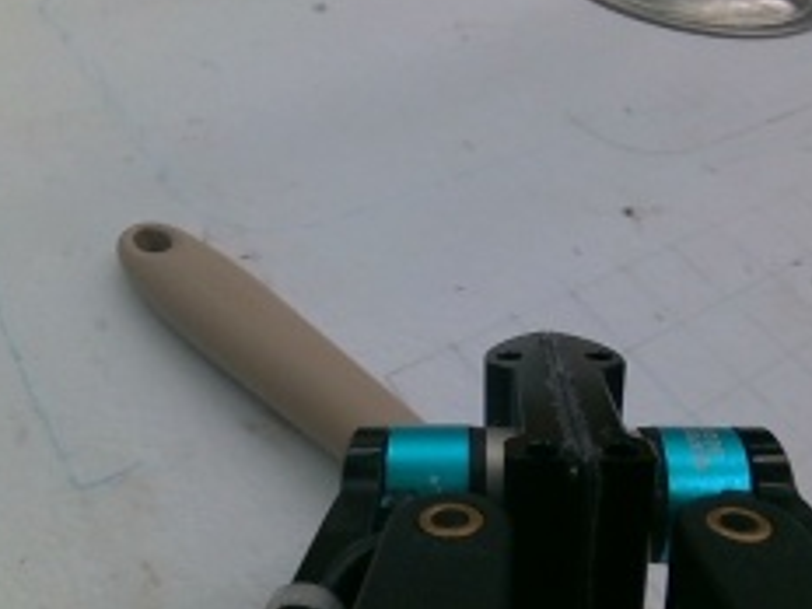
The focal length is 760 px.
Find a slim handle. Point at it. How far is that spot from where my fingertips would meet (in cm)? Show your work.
Where the fingertips would meet: pixel (538, 414), depth ≈ 11.4 cm
Slim handle: pixel (211, 302), depth ≈ 17.9 cm
Ahead = object depth − fingertip depth = 17.9 − 11.4 = 6.5 cm
Right of the fingertips ≈ -7.1 cm
Down from the fingertips ≈ -2.2 cm
Straight-line distance = √(ahead² + right² + down²) = √(6.5² + (-7.1)² + (-2.2)²) = 9.9 cm
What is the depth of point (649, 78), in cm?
29.1
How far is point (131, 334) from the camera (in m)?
0.185
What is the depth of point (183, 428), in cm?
17.0
